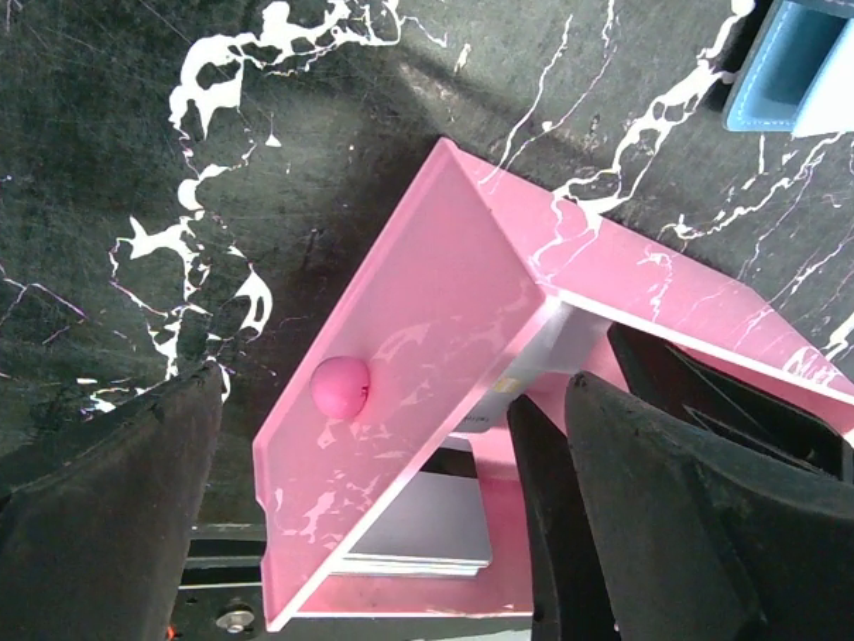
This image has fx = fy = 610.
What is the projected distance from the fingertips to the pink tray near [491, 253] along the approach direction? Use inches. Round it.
1

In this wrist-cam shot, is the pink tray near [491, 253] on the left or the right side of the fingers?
right

